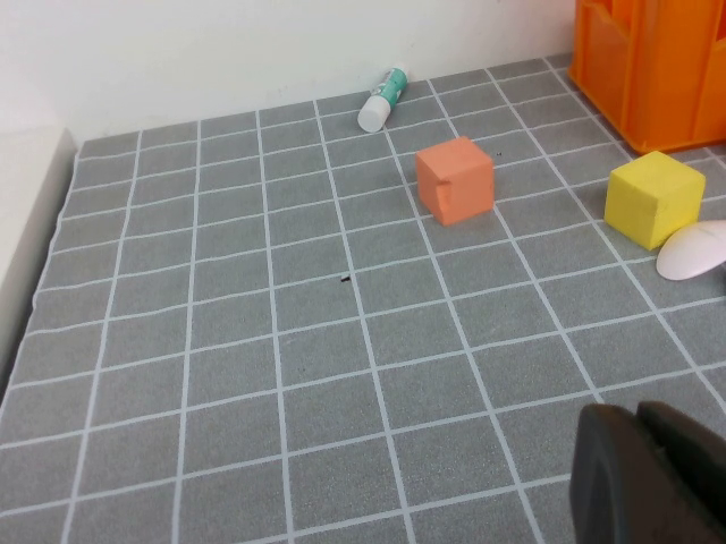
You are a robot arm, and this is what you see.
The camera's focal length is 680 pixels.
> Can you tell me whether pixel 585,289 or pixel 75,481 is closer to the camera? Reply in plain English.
Pixel 75,481 is closest.
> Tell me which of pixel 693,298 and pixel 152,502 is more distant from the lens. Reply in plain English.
Pixel 693,298 is farther.
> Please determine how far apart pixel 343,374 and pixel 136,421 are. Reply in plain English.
About 4.1 inches apart.
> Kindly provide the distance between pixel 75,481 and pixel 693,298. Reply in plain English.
Around 12.3 inches.
